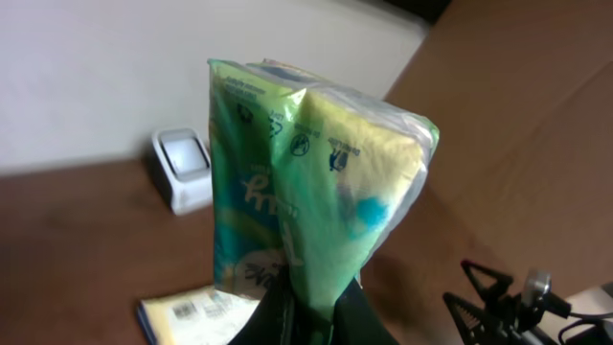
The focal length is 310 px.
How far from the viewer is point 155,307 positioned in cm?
39.3

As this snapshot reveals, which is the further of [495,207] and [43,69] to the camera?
[495,207]

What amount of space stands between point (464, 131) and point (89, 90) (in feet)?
3.15

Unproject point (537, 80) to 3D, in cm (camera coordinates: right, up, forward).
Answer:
(60.8, 24.4, 81.7)

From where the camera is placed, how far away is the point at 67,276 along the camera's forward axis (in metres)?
0.40

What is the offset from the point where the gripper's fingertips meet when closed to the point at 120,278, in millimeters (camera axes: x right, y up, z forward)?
(-259, -112, 329)

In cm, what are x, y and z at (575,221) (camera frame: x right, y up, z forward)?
(71.1, -13.1, 82.1)

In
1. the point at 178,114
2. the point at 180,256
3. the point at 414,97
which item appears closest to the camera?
the point at 180,256

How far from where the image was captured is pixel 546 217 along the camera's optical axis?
0.86m

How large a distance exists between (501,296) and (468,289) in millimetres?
310

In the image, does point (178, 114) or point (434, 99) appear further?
point (434, 99)

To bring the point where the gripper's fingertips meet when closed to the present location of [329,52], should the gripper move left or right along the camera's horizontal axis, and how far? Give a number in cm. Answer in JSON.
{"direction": "right", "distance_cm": 5.0}

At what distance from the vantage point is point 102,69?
417 mm

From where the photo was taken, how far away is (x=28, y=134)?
0.42 meters

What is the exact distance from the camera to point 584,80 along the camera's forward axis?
754 mm

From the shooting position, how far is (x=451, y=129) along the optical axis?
996 mm

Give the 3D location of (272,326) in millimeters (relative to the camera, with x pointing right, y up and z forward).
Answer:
(-7, -31, 64)

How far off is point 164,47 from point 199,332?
0.40 metres

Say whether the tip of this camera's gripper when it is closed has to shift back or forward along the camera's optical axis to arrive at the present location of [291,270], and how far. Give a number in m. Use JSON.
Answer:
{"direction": "back", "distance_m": 0.022}

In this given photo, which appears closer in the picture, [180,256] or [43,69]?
[43,69]

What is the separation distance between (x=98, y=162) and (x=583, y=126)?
108.1 centimetres

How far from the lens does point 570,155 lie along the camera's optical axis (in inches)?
31.55

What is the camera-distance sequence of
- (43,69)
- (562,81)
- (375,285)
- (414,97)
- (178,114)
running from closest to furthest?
1. (43,69)
2. (178,114)
3. (375,285)
4. (562,81)
5. (414,97)

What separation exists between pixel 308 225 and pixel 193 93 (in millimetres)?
543

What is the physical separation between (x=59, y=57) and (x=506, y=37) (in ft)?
3.27

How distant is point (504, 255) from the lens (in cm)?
96.2

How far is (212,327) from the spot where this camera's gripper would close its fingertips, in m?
0.37
